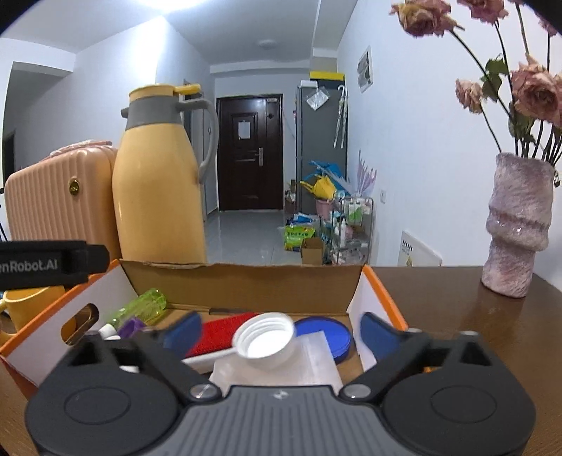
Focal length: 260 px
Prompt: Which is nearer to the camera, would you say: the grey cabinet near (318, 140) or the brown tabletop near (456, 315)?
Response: the brown tabletop

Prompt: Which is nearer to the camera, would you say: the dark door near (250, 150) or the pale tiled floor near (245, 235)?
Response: the pale tiled floor

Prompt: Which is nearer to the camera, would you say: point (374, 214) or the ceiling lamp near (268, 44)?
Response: point (374, 214)

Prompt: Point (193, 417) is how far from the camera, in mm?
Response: approximately 45 millimetres

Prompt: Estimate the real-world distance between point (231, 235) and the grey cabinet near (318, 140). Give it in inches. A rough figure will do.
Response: approximately 63 inches

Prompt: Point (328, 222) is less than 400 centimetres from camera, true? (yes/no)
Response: yes

